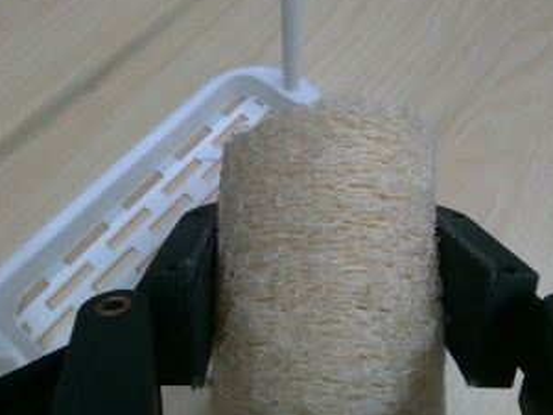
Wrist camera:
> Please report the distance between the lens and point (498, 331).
6.9 cm.
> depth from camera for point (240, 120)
19.3 cm.
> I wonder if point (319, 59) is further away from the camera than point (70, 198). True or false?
True.
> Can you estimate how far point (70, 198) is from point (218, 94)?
8.1 cm.
